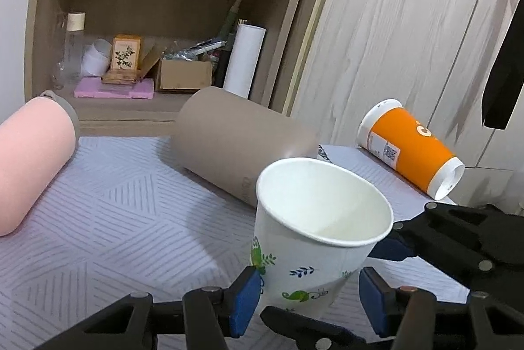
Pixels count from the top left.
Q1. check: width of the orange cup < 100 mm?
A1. Yep

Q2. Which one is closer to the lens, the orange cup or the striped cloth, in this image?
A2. The striped cloth

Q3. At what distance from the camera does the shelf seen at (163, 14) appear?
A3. 639 mm

